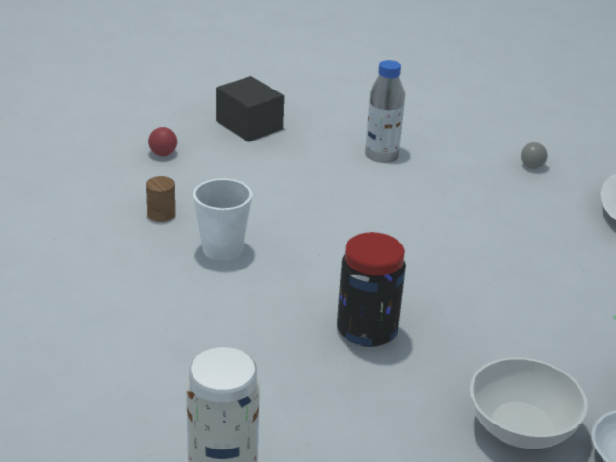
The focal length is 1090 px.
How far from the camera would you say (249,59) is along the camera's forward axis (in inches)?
69.92

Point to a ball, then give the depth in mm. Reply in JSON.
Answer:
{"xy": [533, 155], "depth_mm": 1494}

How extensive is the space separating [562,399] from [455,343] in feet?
0.471

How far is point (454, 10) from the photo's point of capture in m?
1.992

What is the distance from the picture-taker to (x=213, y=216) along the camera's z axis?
1255mm

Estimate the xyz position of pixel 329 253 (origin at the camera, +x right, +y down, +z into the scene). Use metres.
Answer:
(0.026, 0.027, 1.323)

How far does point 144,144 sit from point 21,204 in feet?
0.704

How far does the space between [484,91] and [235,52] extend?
1.355 feet

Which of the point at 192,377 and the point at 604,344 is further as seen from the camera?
the point at 604,344

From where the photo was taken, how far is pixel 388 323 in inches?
45.73

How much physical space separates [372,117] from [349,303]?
16.11 inches

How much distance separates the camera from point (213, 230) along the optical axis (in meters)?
1.270

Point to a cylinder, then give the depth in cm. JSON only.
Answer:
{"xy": [161, 198], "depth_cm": 134.4}

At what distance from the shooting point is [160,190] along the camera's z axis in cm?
133.9

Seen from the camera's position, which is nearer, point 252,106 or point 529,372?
point 529,372

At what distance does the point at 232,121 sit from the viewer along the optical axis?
1557 mm

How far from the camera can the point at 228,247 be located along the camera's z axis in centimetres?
128.7

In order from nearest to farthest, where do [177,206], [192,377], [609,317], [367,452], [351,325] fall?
[192,377], [367,452], [351,325], [609,317], [177,206]

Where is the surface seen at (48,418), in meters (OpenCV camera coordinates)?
(-0.254, 0.183, 1.066)
